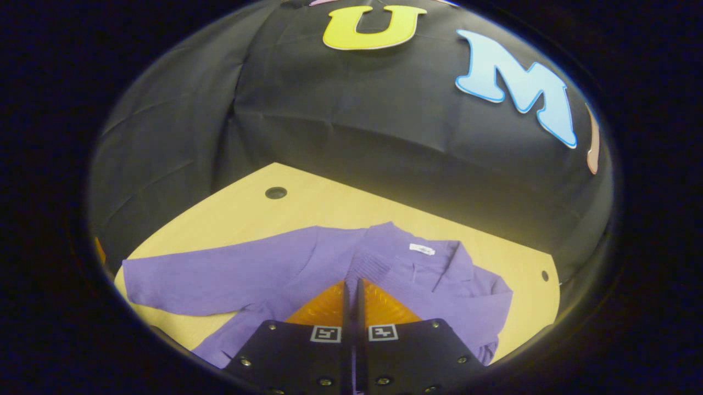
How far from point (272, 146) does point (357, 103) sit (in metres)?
0.348

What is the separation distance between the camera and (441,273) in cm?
26.4

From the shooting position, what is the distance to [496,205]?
1.095 feet

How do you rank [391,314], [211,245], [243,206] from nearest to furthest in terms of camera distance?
1. [391,314]
2. [211,245]
3. [243,206]

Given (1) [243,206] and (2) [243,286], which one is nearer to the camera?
(2) [243,286]

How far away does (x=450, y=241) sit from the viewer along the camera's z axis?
1.084 ft

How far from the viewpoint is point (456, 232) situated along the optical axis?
370mm

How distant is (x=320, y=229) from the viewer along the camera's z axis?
32.7 centimetres

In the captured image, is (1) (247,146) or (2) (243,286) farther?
(1) (247,146)

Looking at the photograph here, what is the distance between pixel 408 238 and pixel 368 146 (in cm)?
26.7

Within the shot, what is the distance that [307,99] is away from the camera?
41.4 centimetres

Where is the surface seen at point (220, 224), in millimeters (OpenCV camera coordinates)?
(-281, 55, 295)

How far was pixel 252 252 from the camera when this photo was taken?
25.2 cm

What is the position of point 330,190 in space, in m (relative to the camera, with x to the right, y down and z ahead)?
(-0.057, -0.036, 0.460)

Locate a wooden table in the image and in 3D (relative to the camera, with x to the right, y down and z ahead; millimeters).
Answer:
(231, 213), at (-273, 30, 329)

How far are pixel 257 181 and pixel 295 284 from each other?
36.7 cm

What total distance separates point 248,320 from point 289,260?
0.434 feet

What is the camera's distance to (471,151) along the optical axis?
0.312 meters
